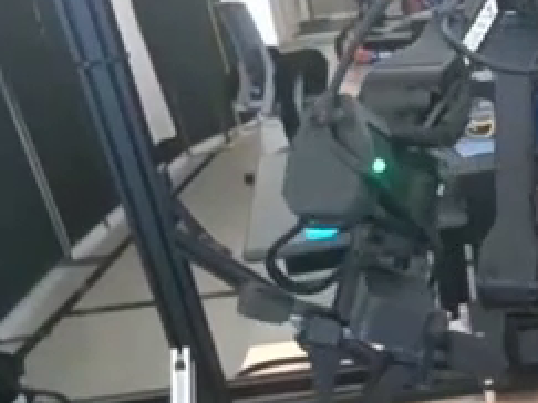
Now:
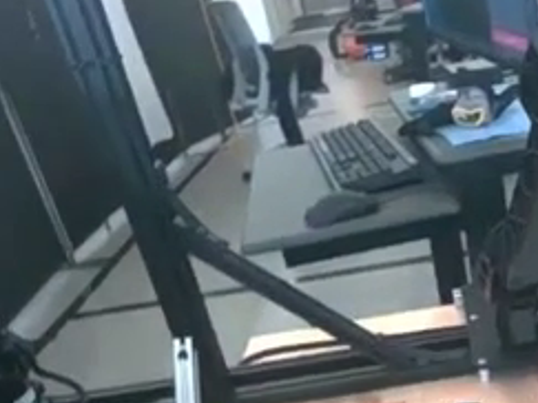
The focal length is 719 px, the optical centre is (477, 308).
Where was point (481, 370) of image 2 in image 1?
[487, 391]
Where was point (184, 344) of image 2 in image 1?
[182, 354]
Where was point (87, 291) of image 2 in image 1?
[83, 288]
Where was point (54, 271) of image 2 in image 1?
[51, 267]
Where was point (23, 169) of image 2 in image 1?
[22, 163]
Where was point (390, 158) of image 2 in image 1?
hidden
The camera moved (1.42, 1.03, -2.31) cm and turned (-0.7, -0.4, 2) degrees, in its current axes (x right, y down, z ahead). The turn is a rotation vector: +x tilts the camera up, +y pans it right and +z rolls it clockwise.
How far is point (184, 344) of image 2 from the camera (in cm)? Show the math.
Same point in image 1: (182, 354)
Lens distortion: small
With the camera's turn undone = (182, 354) rotated by (0.7, 0.4, -2) degrees = (190, 355)
Disparity in y = 355 - 344 = 11 px
Pixels from centre = 355 - 308 = 47 px
Depth = (focal length × move down - pixels from centre × move ahead) / disparity = (719 × 1.03 - 47 × (-2.31)) / 11 = (740.57 - (-108.57)) / 11 = 849.14 / 11 = 77.2 cm
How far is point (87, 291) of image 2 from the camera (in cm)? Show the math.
Same point in image 1: (83, 288)
Lens distortion: small
With the camera's turn undone = (83, 288) rotated by (0.7, 0.4, -2) degrees = (89, 293)
Disparity in x = 89 - 87 = 2 px, too small to triangulate
Depth by eye ≈ 346.2 cm
